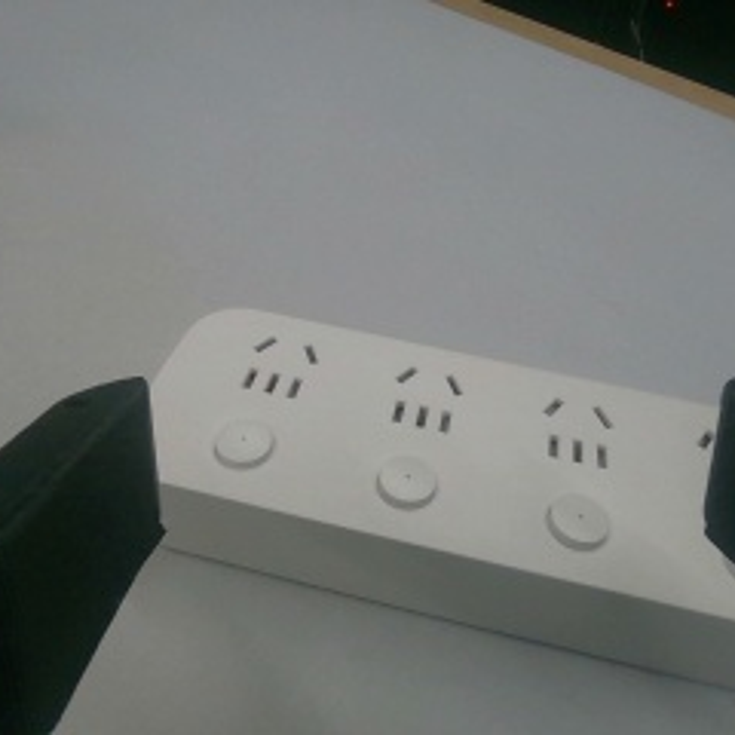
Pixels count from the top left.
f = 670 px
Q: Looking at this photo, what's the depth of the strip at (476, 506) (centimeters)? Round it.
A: around 16 cm
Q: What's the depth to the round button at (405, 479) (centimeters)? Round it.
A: around 16 cm
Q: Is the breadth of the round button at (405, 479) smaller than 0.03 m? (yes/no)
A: yes
